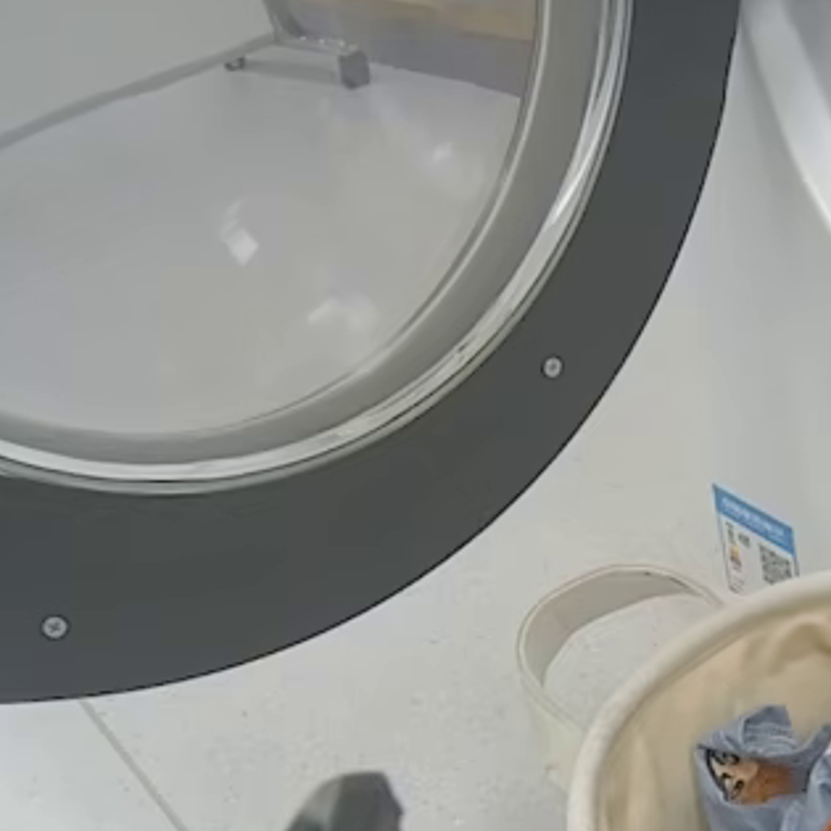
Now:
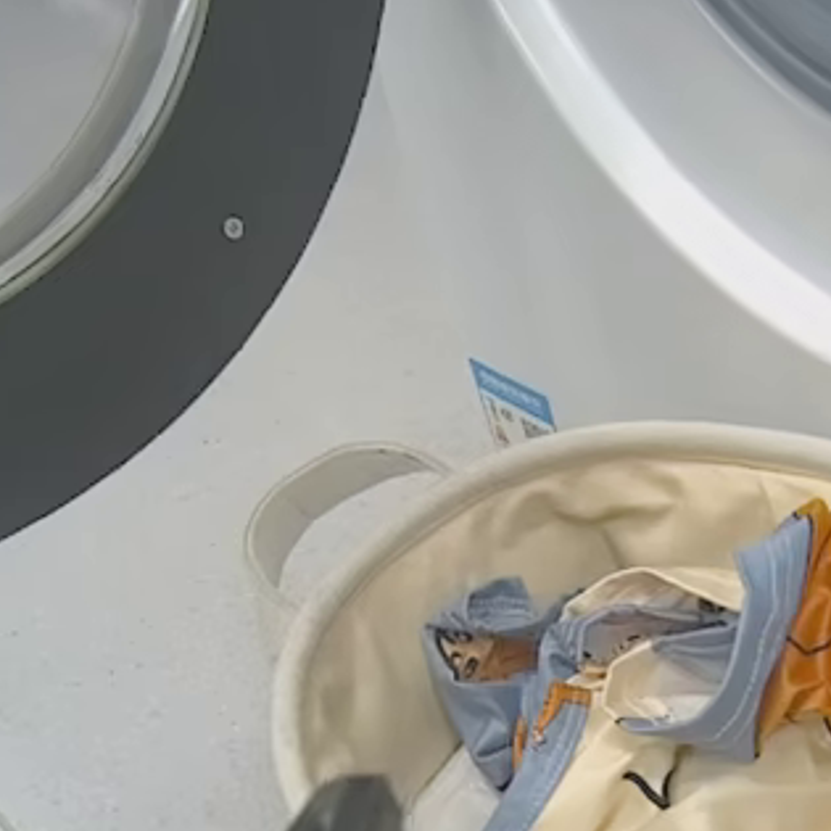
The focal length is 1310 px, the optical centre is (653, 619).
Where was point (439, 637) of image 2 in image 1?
[709, 757]
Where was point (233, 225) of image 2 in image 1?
[553, 364]
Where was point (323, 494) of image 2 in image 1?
[583, 609]
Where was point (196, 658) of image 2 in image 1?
[418, 749]
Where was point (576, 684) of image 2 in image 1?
out of view
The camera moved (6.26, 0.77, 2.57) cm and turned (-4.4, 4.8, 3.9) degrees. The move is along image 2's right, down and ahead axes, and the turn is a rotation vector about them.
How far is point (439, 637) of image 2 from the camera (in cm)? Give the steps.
Same point in image 1: (709, 757)
Lens distortion: small
Without the rotation = (709, 757) rotated by (4.4, -4.8, -3.9) degrees = (605, 656)
Disparity in x = 605 − 439 = 166 px
Pixels from centre = 605 − 653 = -48 px
Depth = (focal length × move right − pixels from centre × move ahead) ÷ disparity = (1310 × 6.26 − (-48) × 2.57) ÷ 166 = (8200.6 − (-123.36)) ÷ 166 = 8323.96 ÷ 166 = 50.1 cm
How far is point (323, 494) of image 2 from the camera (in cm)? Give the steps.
Same point in image 1: (583, 609)
Lens distortion: small
Without the rotation = (583, 609) rotated by (4.4, -4.8, -3.9) degrees = (468, 516)
Disparity in x = 468 − 323 = 145 px
Pixels from centre = 468 − 653 = -185 px
Depth = (focal length × move right − pixels from centre × move ahead) ÷ disparity = (1310 × 6.26 − (-185) × 2.57) ÷ 145 = (8200.6 − (-475.45)) ÷ 145 = 8676.05 ÷ 145 = 59.8 cm
